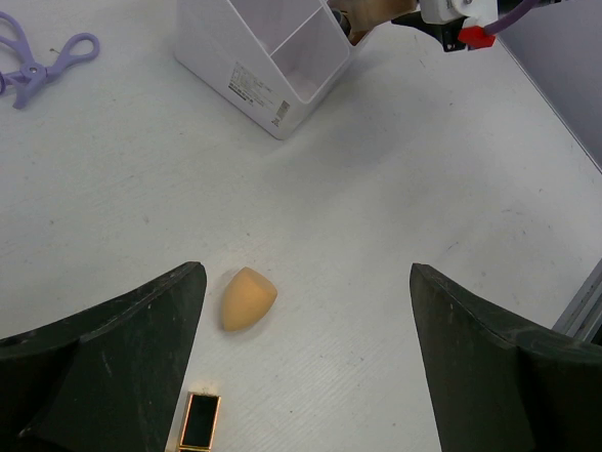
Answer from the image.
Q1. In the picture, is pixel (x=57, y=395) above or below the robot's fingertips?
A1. Below.

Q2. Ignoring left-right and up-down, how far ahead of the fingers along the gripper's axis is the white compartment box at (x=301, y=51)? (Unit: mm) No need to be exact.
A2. 332 mm.

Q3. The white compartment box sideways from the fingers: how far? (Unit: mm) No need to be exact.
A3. Left 17 mm.

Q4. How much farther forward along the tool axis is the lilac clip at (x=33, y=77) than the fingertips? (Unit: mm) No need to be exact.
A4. 229 mm.

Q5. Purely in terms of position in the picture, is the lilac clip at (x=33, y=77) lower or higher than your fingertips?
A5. Higher.

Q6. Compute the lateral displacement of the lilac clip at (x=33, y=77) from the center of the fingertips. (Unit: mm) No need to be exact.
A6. Left 240 mm.

